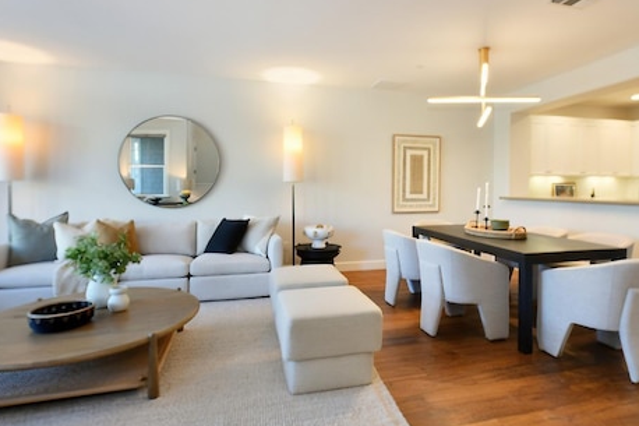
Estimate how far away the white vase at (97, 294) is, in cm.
248.6
